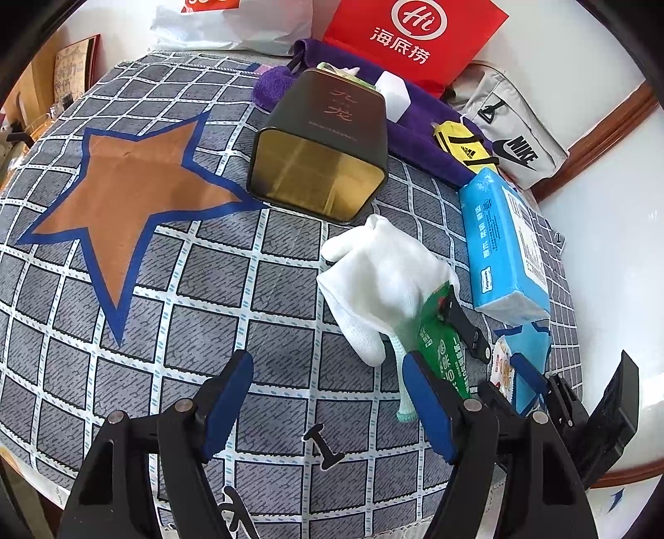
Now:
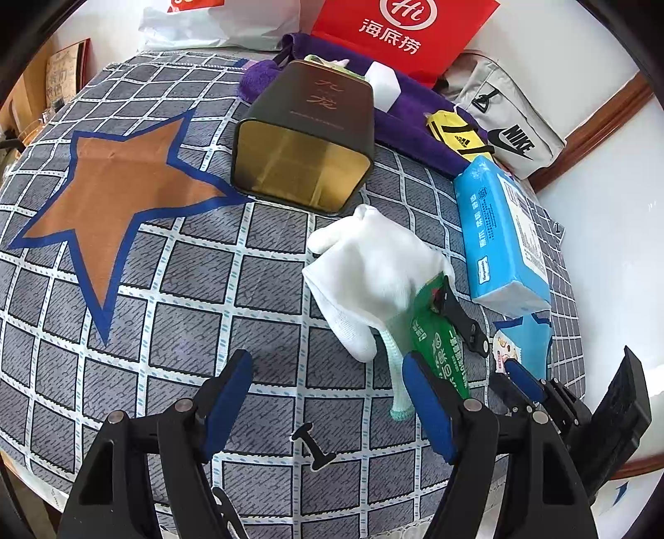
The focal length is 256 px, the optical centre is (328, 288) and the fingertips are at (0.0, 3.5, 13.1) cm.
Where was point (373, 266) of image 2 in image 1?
[384, 275]
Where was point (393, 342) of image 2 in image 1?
[402, 348]
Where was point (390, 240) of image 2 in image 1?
[399, 250]
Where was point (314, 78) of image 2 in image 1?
[329, 88]
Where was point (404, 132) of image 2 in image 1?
[411, 142]
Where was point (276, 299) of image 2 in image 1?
[291, 304]
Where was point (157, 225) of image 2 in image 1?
[174, 228]
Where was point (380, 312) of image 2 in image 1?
[390, 319]
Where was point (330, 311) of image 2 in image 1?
[343, 317]
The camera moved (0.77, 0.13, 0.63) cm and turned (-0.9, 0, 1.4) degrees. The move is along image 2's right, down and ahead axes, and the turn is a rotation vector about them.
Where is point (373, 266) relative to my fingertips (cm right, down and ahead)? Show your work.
In image 1: (384, 275)
Lens distortion: small
Corrected for the turn = (384, 275) rotated by (0.9, 0, -1.4) degrees = (384, 270)
Shift in x = 384 - 373 = 11 px
Pixels from centre = 384 - 328 = 56 px
Depth = (focal length * move right - pixels from centre * move ahead) / shift = (256 * 0.77 - 56 * 0.63) / 11 = (197.12 - 35.28) / 11 = 161.84 / 11 = 14.7 cm
Right of the camera = (x - centre x) * depth / focal length = (373 - 328) * 14.7 / 256 = 2.6 cm
Down from the camera = (y - centre y) * depth / focal length = (266 - 288) * 14.7 / 256 = -1.3 cm
From the fingertips = (right, down, depth) - fingertips = (2.6, -1.3, 14.7) - (0.0, 3.5, 13.1) = (2.6, -4.8, 1.6) cm
Between the fingers? no
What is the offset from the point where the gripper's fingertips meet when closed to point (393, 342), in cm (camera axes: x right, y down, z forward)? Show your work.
In image 1: (402, 348)
Lens distortion: too large to triangulate
Estimated depth: about 13.1 cm
Right of the camera: about 3.5 cm
Down from the camera: about 2.9 cm
From the fingertips = (right, down, depth) - fingertips = (3.5, 2.9, 13.1) - (0.0, 3.5, 13.1) = (3.5, -0.6, 0.0) cm
Between the fingers? maybe
